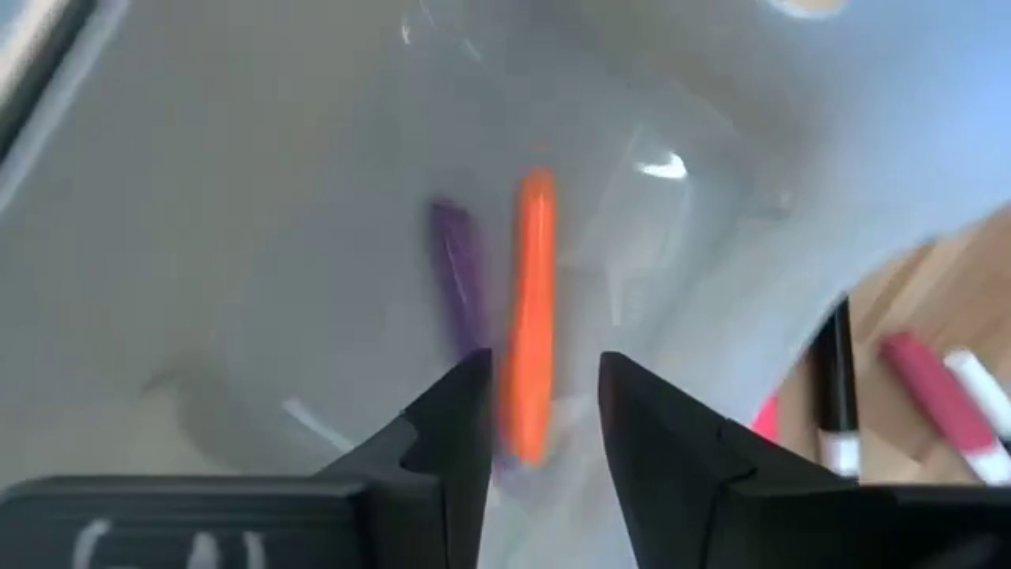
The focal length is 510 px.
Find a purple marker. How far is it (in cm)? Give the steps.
Position in the image: (458, 277)
Edges: (436, 280), (482, 271)
Apparent span = sqrt((482 - 436)**2 + (280 - 271)**2) = 47 px
Actual span ~ 1.4 cm
Distance from the camera = focal length * actual span / apparent span = 510 * 1.4 / 47 = 15.2 cm
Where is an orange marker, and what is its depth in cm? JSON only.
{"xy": [534, 301], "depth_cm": 14.6}
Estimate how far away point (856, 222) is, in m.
0.16
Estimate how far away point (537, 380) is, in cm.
14.7
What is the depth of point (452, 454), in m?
0.06
